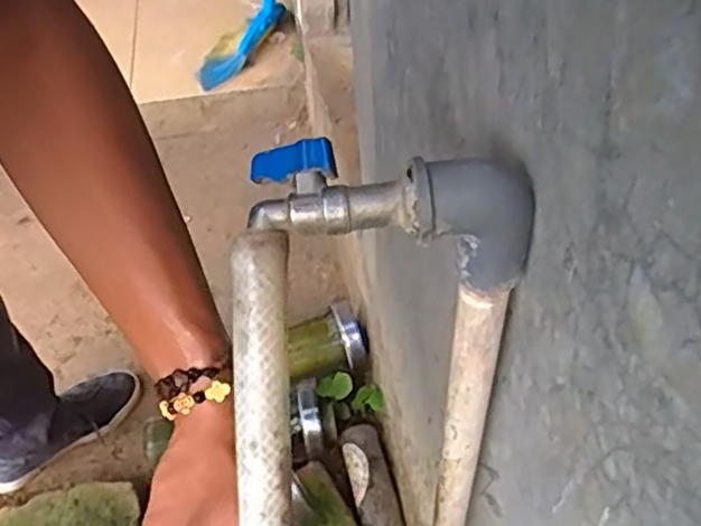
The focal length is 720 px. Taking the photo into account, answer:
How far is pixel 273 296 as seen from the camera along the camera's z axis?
0.256 meters

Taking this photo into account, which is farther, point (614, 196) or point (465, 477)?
point (465, 477)

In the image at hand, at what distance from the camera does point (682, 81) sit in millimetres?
163

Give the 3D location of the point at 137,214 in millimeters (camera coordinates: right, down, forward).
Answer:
(-105, -24, 354)

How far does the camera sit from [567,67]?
0.734ft

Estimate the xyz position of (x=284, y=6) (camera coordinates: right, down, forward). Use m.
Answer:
(-0.162, -0.635, 1.782)

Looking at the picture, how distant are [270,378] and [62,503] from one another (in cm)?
91.8

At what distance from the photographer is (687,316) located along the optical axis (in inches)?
6.93

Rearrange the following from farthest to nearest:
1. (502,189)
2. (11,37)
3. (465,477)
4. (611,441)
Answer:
1. (465,477)
2. (11,37)
3. (502,189)
4. (611,441)

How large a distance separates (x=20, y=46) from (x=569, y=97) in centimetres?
25.6

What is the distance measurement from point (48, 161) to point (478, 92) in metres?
0.210

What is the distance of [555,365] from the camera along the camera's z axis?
28.1cm

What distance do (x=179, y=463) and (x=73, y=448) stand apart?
89.0cm

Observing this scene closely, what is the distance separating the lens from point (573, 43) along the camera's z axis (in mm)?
216

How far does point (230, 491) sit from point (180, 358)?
0.227 feet

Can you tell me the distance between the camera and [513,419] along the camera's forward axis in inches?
13.97

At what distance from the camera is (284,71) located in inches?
66.20

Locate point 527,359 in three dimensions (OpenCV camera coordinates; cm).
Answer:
(7.8, 4.2, 31.6)

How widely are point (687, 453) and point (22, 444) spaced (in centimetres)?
100.6

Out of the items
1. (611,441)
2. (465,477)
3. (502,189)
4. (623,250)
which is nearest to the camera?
(623,250)

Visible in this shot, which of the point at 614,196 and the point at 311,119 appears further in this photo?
the point at 311,119

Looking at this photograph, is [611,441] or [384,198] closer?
[611,441]

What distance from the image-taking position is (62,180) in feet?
1.161
